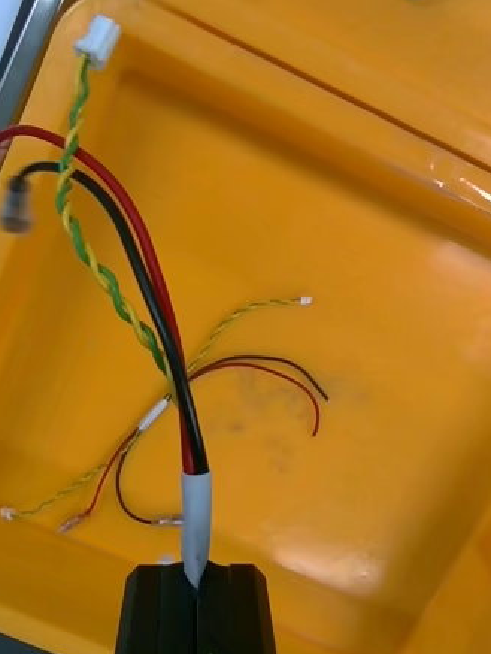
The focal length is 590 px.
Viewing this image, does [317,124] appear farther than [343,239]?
No

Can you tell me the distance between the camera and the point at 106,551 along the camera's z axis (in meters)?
0.363

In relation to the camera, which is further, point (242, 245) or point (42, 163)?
point (242, 245)

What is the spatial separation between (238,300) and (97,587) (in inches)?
7.26

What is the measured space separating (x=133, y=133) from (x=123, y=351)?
120 millimetres

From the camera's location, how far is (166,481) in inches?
13.94

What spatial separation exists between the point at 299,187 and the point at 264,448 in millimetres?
152

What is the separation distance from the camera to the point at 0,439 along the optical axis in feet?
1.119

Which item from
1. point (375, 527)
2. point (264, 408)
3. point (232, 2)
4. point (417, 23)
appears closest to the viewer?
point (232, 2)

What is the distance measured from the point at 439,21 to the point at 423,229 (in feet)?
0.346

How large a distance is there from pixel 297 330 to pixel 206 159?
0.107 meters

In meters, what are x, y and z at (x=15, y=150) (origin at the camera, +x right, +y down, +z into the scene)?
(-0.097, -0.075, 0.239)

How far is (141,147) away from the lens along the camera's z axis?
0.999 feet

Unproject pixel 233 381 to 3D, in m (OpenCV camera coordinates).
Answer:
(-0.007, 0.031, 0.341)

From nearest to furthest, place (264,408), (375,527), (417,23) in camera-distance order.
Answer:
(417,23) → (264,408) → (375,527)

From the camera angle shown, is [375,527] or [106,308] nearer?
[106,308]

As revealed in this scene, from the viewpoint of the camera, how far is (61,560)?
0.345m

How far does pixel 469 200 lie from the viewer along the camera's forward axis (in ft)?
0.851

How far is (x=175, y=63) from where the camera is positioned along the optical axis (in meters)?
0.243

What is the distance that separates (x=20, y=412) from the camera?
1.107ft

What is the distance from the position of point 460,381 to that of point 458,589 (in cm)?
12.9

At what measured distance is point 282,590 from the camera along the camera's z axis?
0.379 metres

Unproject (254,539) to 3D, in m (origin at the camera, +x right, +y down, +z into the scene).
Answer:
(0.005, 0.130, 0.368)
